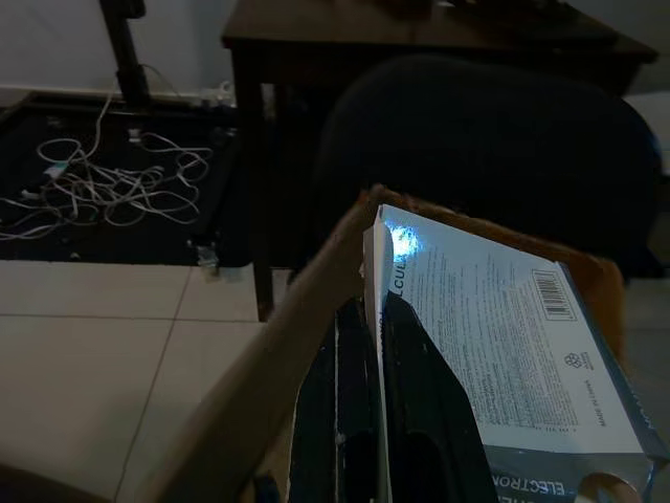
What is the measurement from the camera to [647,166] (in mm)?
464

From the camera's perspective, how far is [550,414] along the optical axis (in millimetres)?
120

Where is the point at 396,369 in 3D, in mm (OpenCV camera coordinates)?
(11, 22, 77)

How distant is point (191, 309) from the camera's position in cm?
106.6

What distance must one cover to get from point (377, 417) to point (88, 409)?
100.6 centimetres

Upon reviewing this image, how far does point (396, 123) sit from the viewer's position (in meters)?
0.532

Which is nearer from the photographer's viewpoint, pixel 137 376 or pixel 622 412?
pixel 622 412

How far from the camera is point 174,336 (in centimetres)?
100.8

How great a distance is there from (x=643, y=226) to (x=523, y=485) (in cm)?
48.6

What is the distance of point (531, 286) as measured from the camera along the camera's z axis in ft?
0.500

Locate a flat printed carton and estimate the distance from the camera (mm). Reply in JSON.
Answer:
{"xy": [504, 336], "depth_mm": 134}

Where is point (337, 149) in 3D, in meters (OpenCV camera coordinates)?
(0.003, -0.127, 0.556)

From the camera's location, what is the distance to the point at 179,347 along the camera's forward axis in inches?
38.89

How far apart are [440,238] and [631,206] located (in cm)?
44.2

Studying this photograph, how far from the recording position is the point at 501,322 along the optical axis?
0.137 metres

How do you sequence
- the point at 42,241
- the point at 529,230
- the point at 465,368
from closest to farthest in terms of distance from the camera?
the point at 465,368 < the point at 529,230 < the point at 42,241

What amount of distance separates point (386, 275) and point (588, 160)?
1.565ft

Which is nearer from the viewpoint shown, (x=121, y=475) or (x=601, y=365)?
(x=601, y=365)
